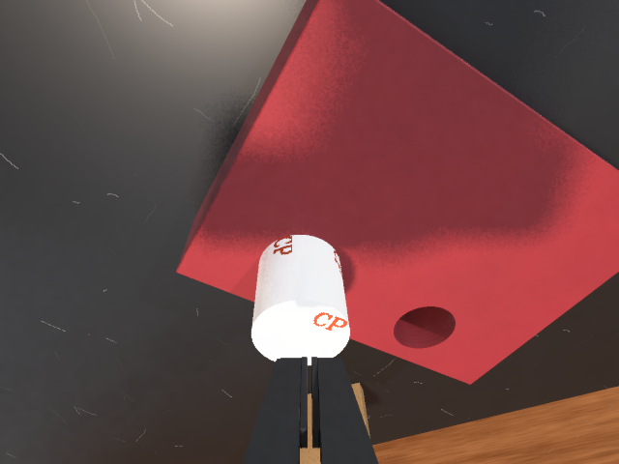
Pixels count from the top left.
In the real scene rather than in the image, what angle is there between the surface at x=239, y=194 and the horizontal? 0°
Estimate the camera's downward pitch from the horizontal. 55°
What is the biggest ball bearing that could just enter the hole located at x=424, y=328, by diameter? 1 in
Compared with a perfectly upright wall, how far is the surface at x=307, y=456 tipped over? 0°
